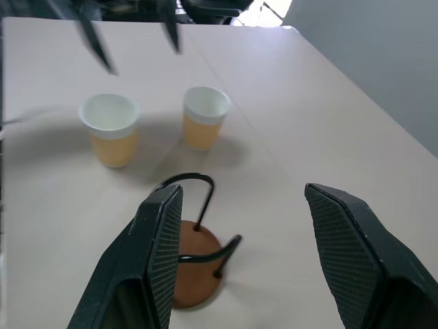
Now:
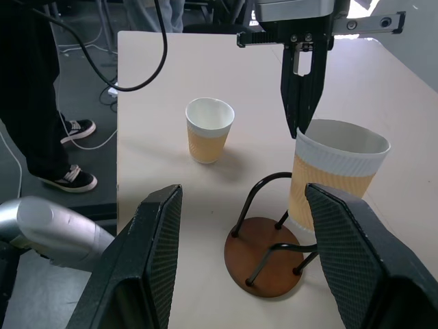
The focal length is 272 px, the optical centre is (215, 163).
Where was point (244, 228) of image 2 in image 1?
hidden
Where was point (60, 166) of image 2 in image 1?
out of view
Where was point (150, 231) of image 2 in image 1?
on the gripper
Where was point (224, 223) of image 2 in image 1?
hidden
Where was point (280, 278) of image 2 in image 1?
[200, 284]
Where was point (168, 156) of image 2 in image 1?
[70, 164]
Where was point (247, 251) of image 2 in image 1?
hidden
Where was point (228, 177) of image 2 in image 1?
[142, 180]
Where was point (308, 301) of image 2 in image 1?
[230, 303]
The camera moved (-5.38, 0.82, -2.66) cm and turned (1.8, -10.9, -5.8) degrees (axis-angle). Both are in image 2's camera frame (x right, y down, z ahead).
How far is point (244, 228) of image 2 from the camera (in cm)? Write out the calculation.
Match in image 1: hidden, so can't triangulate
Depth ≈ 37.6 cm
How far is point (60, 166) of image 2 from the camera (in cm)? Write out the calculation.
Match in image 1: out of view, so can't triangulate
Depth ≈ 110.1 cm
